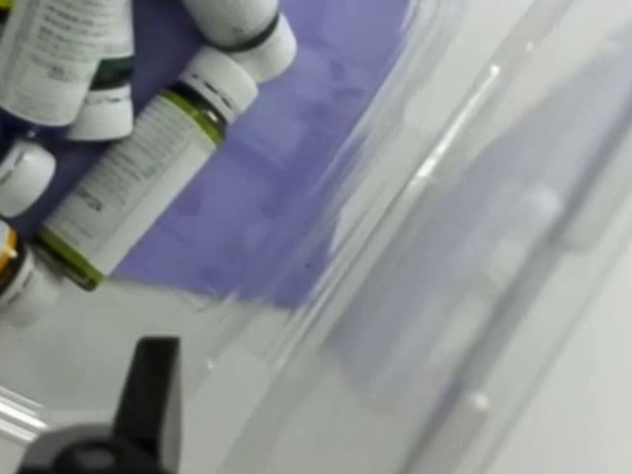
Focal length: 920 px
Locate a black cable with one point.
no black cable visible
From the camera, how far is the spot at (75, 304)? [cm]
27.6 cm
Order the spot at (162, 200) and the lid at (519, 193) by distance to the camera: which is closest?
the spot at (162, 200)
